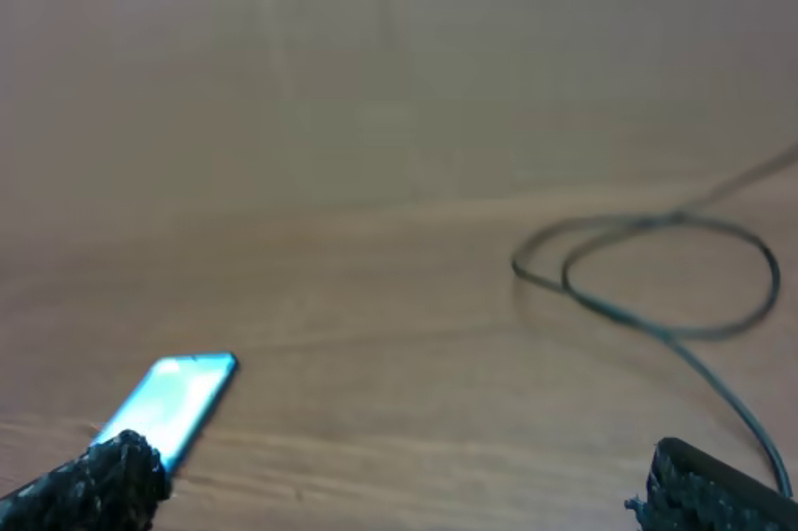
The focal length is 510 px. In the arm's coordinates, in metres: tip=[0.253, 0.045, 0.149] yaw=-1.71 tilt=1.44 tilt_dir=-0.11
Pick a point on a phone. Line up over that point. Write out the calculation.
Phone: at (168, 406)
Going straight down, the gripper lands: below the image
Error right in the image ≈ -0.211 m
Error up in the image ≈ 0.199 m
Image right, in the arm's axes = (cos(yaw), sin(yaw)) = (cos(-1.71), sin(-1.71)) = (-0.139, -0.990)
Image up, in the arm's axes = (-sin(yaw), cos(yaw)) = (0.990, -0.139)
Move = error right × image right + error up × image up = -0.211 × (-0.139, -0.990) + 0.199 × (0.990, -0.139) = (0.226, 0.181) m
Goal = tip + move = (0.253, 0.045) + (0.226, 0.181) = (0.479, 0.226) m
Length of the move = √(0.226² + 0.181²) = 0.290 m
Lined up before moving (within 0.02 m)? 0.290 ≥ 0.02, so no
